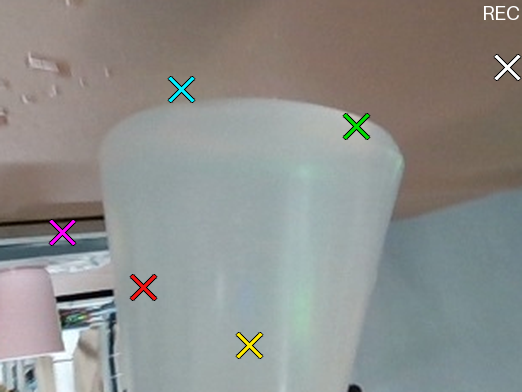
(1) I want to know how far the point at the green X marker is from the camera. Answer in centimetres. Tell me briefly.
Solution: About 13.5 cm.
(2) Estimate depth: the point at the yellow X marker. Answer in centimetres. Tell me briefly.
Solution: 12.8 cm.
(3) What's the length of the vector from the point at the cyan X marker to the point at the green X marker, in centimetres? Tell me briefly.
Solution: About 20.7 cm apart.
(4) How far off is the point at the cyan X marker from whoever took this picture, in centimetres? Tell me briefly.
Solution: I'd estimate 33.0 cm.
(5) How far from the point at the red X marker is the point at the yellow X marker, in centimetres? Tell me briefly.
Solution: Close to 2.7 cm.
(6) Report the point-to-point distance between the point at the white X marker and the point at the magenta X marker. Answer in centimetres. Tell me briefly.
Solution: Close to 43.1 cm.
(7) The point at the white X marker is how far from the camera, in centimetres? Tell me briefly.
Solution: I'd estimate 37.0 cm.
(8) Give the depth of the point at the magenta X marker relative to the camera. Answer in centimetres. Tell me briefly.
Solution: I'd estimate 62.8 cm.
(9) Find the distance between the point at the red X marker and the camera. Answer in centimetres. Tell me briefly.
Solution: Around 14.0 cm.
